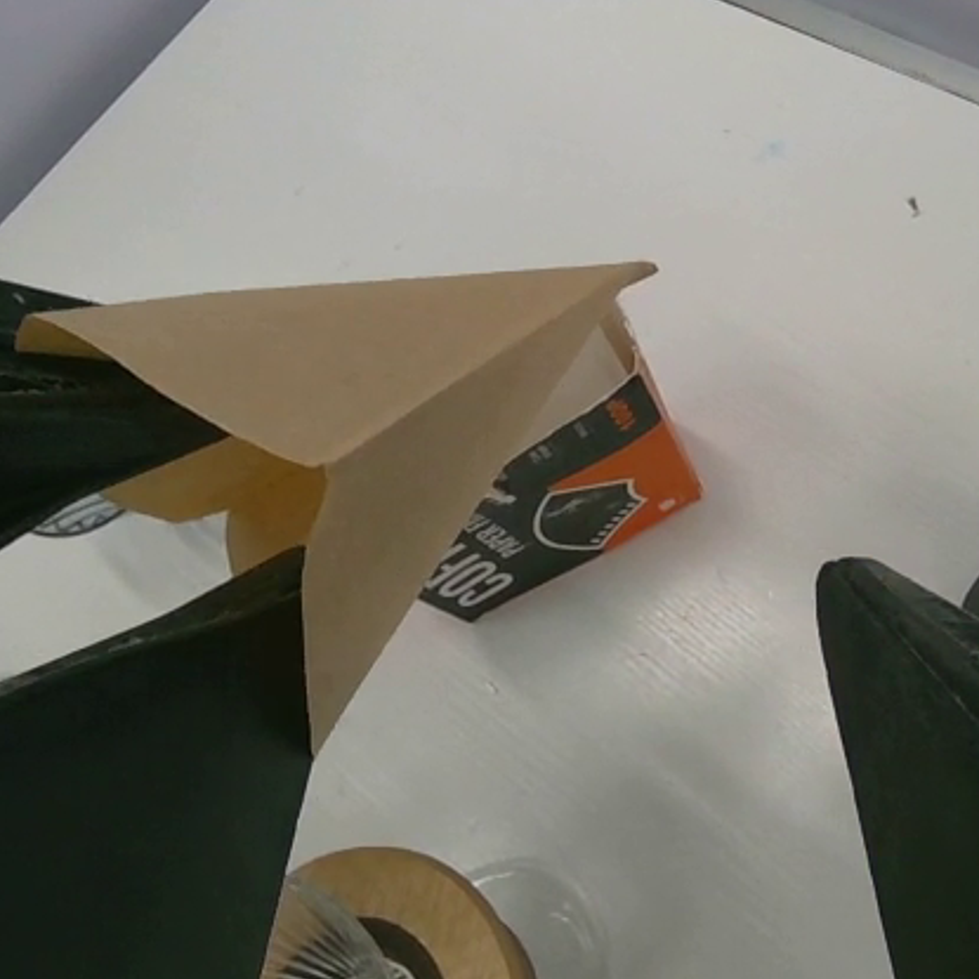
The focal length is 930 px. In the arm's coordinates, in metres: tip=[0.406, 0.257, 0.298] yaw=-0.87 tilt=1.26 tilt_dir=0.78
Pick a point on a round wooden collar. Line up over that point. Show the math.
Round wooden collar: at (428, 918)
Where the gripper would land: (740, 728)
Error right in the picture ≈ -0.084 m
Error up in the picture ≈ -0.067 m
Picture right, in the arm's axes = (cos(yaw), sin(yaw)) = (cos(-0.87), sin(-0.87)) = (0.645, -0.764)
Picture up, in the arm's axes = (-sin(yaw), cos(yaw)) = (0.764, 0.645)
Move = error right × picture right + error up × picture up = -0.084 × (0.645, -0.764) + (-0.067) × (0.764, 0.645) = (-0.105, 0.021) m
Goal = tip + move = (0.406, 0.257) + (-0.105, 0.021) = (0.301, 0.278) m
Length of the move = √((-0.105)² + 0.021²) = 0.107 m
Lined up before moving (within 0.02 m)? 0.107 ≥ 0.02, so no
